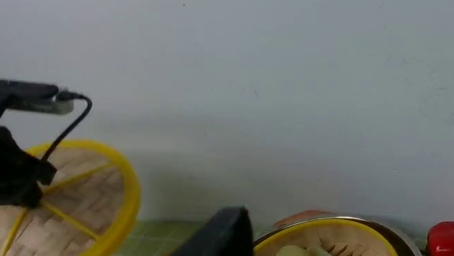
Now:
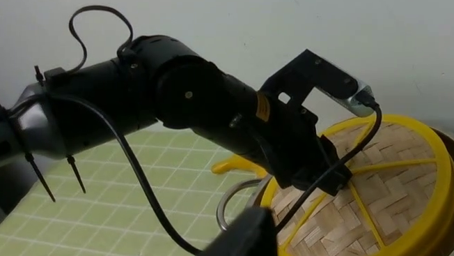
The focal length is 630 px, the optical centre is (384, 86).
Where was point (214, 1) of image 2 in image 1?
[178, 92]
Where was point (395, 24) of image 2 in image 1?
[352, 122]
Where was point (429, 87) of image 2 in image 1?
[382, 182]
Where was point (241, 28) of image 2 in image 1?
[203, 119]
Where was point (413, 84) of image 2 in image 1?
[367, 178]
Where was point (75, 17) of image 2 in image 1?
hidden
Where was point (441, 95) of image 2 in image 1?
[393, 190]
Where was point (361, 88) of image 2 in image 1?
moved
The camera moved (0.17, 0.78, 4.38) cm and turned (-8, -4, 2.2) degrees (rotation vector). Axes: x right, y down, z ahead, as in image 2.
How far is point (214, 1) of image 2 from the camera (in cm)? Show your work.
Match in image 1: (178, 92)
Lens distortion: small
With the camera's turn undone = (178, 92) rotated by (8, 4, -2.2) degrees = (223, 11)
Parallax in y = 11 - 1 = 10 px
Pixels from centre = 11 - 86 = -75 px
Depth = (focal length · move down - pixels from centre · move ahead) / parallax = (630 · 0.78 - (-75) · 4.38) / 10 = (491.4 - (-328.5)) / 10 = 819.9 / 10 = 82.0 cm
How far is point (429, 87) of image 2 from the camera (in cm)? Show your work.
Match in image 1: (382, 182)
Lens distortion: small
With the camera's turn undone = (382, 182) rotated by (8, 4, -2.2) degrees = (428, 93)
Parallax in y = 93 - 87 = 6 px, too small to triangulate
Depth by eye ≈ 80.3 cm
